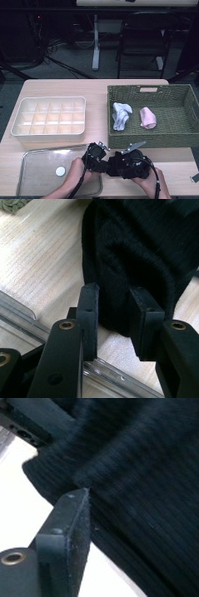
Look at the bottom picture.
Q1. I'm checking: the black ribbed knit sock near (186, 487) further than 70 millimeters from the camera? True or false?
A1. True.

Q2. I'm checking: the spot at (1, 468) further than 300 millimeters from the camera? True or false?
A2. False.

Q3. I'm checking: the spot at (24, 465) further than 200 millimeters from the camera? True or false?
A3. False.

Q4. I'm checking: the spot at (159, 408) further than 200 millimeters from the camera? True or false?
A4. False.

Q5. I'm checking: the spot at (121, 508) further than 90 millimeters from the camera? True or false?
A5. True.

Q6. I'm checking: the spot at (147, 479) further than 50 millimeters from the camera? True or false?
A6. True.

